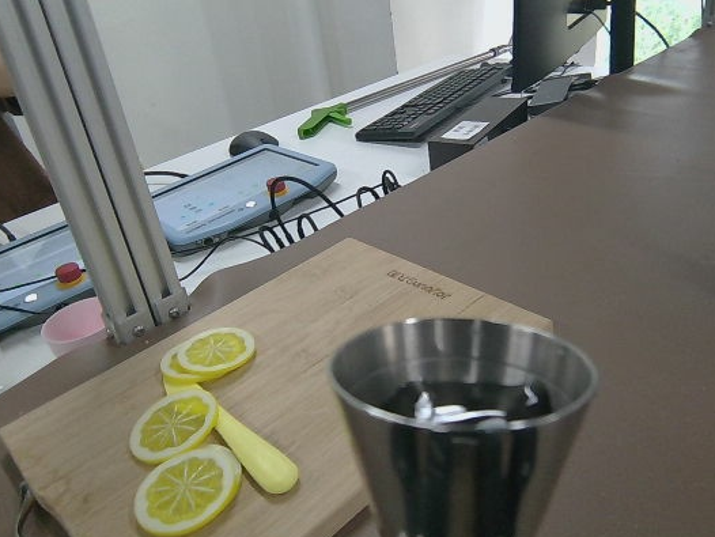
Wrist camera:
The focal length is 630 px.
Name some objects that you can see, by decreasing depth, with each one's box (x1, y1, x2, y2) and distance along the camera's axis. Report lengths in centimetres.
1. green grabber tool: [298, 45, 511, 140], 133.6 cm
2. black computer mouse: [228, 131, 279, 156], 123.6 cm
3. black keyboard: [355, 64, 510, 143], 121.8 cm
4. black box: [428, 97, 527, 170], 106.8 cm
5. pink cup: [41, 298, 107, 356], 65.2 cm
6. lemon slice: [177, 328, 256, 378], 47.4 cm
7. lemon slice: [160, 347, 223, 385], 46.1 cm
8. lemon slice: [129, 389, 217, 464], 41.3 cm
9. yellow knife handle: [216, 406, 299, 493], 37.1 cm
10. lemon slice: [135, 445, 241, 537], 36.2 cm

